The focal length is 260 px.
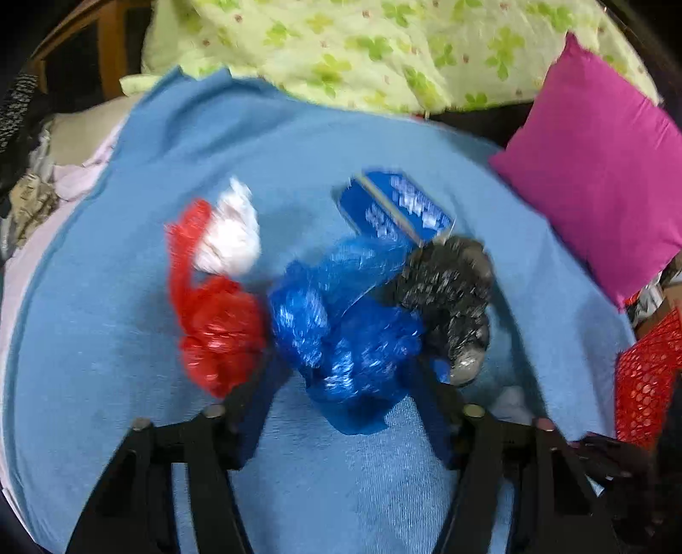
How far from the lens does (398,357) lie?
11.8 centimetres

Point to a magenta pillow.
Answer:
[597,179]

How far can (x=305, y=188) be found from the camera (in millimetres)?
261

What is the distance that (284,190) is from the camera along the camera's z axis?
25.6cm

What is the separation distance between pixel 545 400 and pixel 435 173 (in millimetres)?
312

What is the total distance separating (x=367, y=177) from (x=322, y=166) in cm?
10.6

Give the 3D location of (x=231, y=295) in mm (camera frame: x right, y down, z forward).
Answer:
(-66, 2, 149)

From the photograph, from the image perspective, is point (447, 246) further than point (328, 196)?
No

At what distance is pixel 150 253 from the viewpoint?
0.625 ft

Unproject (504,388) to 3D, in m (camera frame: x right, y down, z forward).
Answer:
(0.127, 0.074, 0.164)

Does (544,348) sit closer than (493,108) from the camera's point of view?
Yes

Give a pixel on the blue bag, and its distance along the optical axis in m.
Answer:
(345, 337), 0.118 m

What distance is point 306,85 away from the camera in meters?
0.48

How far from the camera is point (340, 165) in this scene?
0.979ft

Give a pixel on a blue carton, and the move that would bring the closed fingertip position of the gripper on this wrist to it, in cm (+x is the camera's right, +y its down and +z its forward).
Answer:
(401,213), offset (4.8, -9.7, 6.6)

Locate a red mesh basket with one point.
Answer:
[648,371]

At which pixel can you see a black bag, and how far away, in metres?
(452, 298), 0.149 metres

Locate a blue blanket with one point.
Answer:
(128, 384)

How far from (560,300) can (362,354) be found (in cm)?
28.6

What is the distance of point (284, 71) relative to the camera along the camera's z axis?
44.2 cm

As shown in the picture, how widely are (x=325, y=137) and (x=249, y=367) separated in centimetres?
35.0

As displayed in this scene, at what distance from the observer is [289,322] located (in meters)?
0.12

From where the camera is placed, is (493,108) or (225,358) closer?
(225,358)
